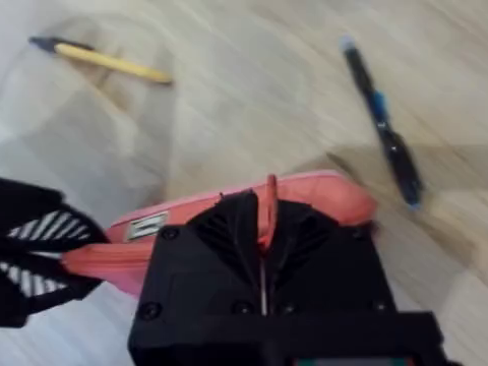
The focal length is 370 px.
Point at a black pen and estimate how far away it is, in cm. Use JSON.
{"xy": [395, 151], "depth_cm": 28.6}
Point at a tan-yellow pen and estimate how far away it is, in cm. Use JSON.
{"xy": [55, 45], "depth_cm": 34.3}
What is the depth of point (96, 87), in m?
0.344
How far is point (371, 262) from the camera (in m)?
0.138
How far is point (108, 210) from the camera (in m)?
0.345
